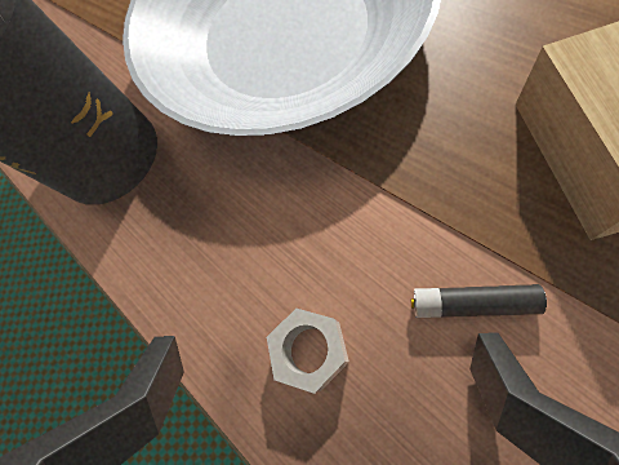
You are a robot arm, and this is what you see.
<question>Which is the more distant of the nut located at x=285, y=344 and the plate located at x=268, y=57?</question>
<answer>The plate.</answer>
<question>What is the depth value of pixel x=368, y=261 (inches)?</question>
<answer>6.1in.</answer>
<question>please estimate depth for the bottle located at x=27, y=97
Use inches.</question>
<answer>5.2in.</answer>
